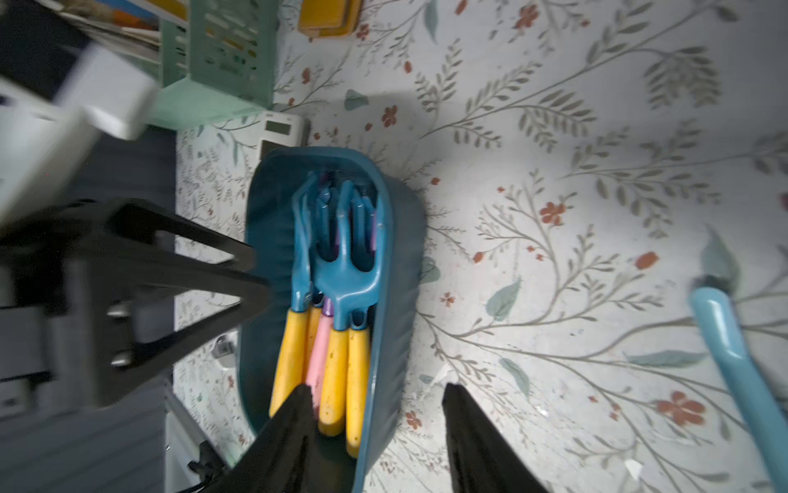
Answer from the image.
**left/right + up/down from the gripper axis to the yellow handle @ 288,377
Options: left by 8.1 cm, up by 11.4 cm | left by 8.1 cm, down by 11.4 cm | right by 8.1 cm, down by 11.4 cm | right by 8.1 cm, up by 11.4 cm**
left by 8.1 cm, down by 11.4 cm

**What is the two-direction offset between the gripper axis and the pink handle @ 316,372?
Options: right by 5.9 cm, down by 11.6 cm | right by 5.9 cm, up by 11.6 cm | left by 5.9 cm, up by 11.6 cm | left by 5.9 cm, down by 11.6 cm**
left by 5.9 cm, down by 11.6 cm

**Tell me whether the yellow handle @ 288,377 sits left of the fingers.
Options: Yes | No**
Yes

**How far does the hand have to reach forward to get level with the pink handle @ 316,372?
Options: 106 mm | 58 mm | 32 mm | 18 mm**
106 mm

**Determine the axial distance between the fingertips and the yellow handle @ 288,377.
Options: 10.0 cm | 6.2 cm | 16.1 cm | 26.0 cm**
10.0 cm

